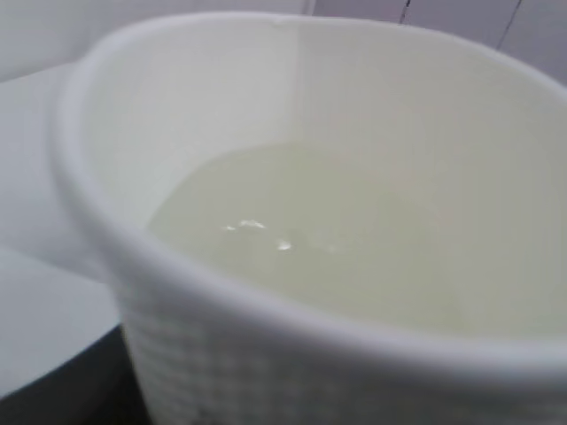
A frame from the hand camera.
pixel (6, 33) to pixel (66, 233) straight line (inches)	11
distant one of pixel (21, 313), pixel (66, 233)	pixel (66, 233)
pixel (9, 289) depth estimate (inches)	10
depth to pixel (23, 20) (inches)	18
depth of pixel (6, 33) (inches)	18
